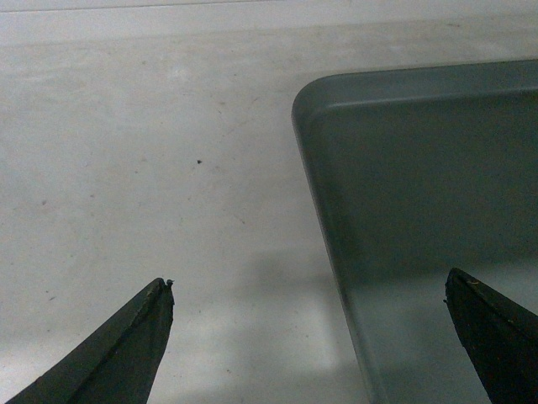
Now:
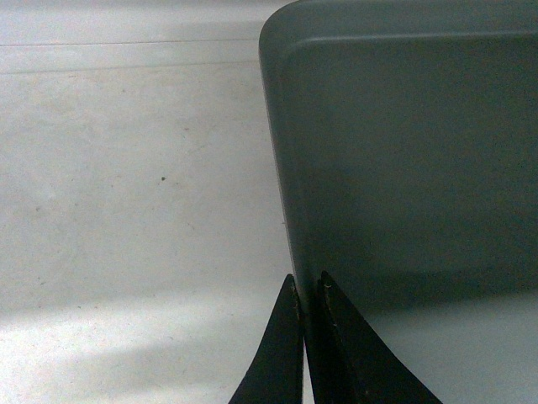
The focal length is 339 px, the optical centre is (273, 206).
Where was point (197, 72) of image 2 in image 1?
[228, 41]
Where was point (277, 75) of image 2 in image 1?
moved
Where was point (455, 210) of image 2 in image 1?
out of view
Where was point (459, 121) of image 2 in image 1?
out of view
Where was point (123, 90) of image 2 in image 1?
[143, 61]
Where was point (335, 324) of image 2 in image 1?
on the gripper
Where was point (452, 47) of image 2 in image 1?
out of view
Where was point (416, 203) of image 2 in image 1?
out of view
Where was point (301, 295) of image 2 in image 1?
on the gripper
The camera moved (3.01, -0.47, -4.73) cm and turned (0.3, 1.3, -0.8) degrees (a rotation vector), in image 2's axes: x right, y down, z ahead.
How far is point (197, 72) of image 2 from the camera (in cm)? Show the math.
Same point in image 1: (228, 41)
Lens distortion: small
With the camera's turn undone = (228, 41) rotated by (-0.3, -1.3, 0.8) degrees = (223, 42)
Parallax in y = 42 - 72 = -30 px
Pixels from centre = 42 - 206 = -164 px
Depth = (focal length × move down - pixels from centre × move ahead) / parallax = (339 × (-0.47) - (-164) × (-4.73)) / (-30) = (-159.33 - 775.72) / (-30) = -935.05 / (-30) = 31.2 cm
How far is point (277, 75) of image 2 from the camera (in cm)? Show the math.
Same point in image 1: it moved, so can't triangulate
Depth ≈ 14.8 cm
